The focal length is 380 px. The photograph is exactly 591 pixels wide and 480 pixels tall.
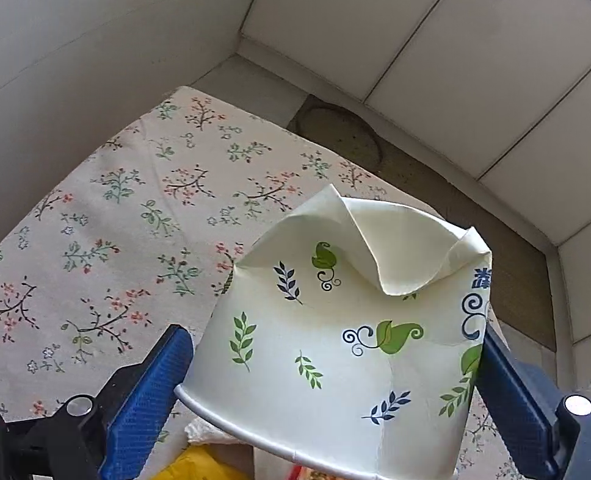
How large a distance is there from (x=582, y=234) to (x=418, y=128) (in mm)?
650

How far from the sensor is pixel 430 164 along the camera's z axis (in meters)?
1.050

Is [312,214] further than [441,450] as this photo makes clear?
Yes

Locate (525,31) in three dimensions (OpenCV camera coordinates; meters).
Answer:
(0.522, -0.487, 0.654)

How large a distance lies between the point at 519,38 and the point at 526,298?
732 mm

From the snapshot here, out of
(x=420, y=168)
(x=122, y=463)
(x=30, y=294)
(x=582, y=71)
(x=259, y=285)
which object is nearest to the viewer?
(x=122, y=463)

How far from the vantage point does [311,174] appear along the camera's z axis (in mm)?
441

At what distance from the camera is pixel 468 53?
2.476 ft

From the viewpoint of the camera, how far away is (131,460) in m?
0.070

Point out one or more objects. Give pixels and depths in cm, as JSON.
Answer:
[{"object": "crumpled paper bowl", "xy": [338, 350], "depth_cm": 9.9}]

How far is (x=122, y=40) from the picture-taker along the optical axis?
47.6cm

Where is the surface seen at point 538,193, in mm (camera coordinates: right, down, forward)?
(718, -138, 947)

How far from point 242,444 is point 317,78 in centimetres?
94.0

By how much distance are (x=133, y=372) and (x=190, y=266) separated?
0.812ft

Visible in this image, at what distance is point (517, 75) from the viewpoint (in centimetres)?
73.9

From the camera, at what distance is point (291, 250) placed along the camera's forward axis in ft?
0.357

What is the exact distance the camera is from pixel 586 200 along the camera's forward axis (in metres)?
0.888

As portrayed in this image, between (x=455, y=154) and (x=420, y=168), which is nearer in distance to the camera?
(x=455, y=154)
